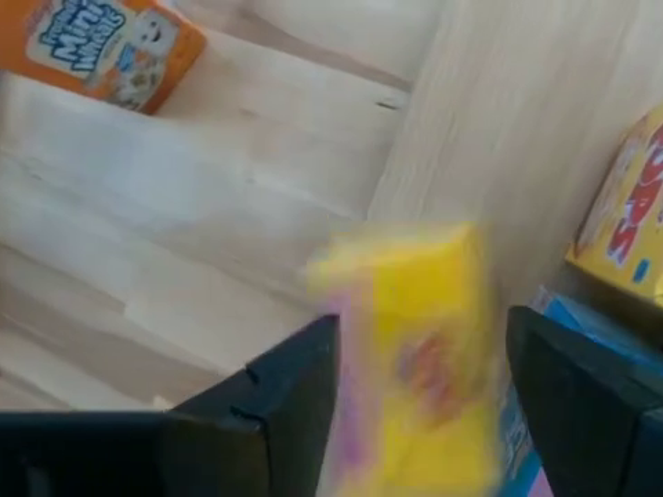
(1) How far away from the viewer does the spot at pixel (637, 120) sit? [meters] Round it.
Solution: About 0.20 m from the camera.
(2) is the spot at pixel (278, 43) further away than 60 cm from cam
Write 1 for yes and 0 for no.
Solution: 0
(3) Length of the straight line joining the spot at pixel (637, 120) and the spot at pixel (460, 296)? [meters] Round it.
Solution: Straight line: 0.15 m.
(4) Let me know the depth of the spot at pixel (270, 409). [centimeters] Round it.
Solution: I'd say 6 cm.
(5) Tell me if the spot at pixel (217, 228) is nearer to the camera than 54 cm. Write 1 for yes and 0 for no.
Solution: 1
